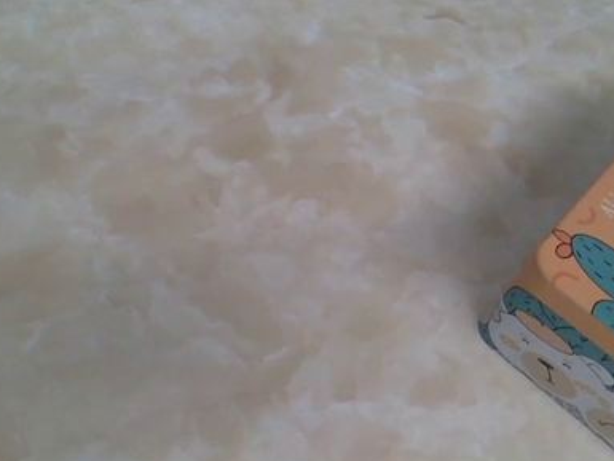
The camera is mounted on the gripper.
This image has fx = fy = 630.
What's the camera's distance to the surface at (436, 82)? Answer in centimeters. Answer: 41.3 cm
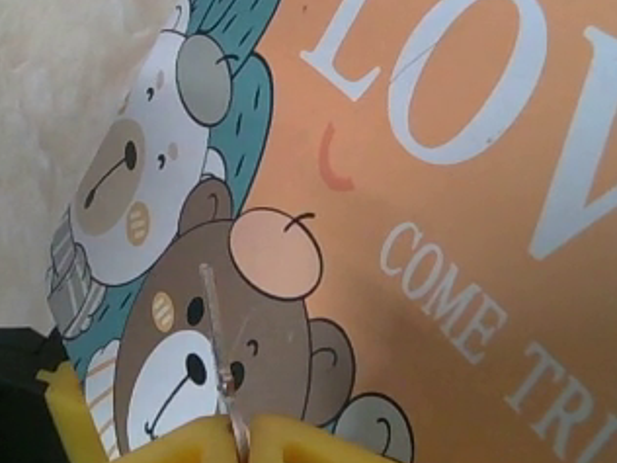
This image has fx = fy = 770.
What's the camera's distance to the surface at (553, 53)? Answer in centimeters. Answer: 8.9 cm
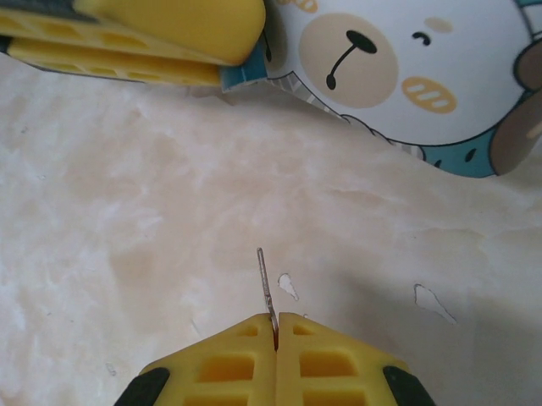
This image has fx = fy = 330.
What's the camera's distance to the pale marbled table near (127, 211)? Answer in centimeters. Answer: 17.7 cm
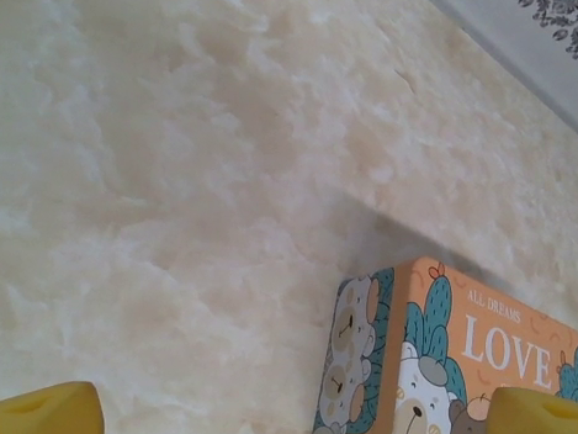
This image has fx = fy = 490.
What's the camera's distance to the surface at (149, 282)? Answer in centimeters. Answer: 26.7 cm
